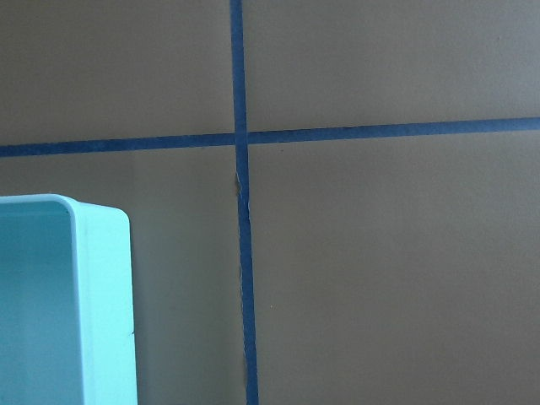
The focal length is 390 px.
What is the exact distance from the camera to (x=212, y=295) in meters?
0.33

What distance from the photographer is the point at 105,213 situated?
261 mm

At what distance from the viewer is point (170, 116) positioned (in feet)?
1.07

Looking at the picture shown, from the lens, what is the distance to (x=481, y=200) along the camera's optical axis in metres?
0.32

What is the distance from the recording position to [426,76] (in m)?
0.32

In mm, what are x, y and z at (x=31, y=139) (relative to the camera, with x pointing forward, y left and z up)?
(330, 203, 52)

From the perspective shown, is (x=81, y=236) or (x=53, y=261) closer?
(x=81, y=236)

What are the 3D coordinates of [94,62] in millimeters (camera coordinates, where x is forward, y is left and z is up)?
(329, 149, 118)

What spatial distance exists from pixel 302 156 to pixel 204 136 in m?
0.08

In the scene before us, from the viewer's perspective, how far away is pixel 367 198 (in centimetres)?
32.5

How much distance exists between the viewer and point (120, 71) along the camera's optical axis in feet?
1.08

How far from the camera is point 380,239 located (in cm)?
32.4

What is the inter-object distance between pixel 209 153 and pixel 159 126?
0.159 feet

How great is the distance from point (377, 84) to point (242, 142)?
0.401ft

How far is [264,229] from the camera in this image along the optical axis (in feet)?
1.07

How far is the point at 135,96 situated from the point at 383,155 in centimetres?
21.4

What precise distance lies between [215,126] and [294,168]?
0.07 meters

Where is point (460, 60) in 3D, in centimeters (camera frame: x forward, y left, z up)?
(32.4, -15.7, 11.7)

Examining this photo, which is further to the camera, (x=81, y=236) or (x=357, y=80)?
(x=357, y=80)

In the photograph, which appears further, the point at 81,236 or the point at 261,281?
the point at 261,281
